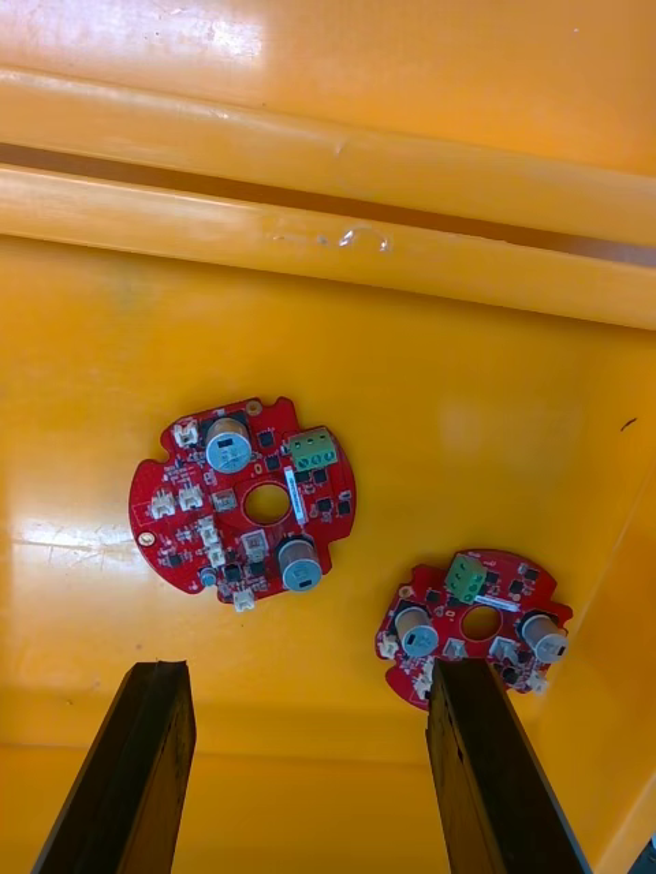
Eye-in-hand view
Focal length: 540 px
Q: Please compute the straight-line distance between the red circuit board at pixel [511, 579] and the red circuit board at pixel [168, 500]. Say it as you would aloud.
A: sixteen centimetres
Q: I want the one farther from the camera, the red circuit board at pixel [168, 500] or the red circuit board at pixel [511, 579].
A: the red circuit board at pixel [511, 579]
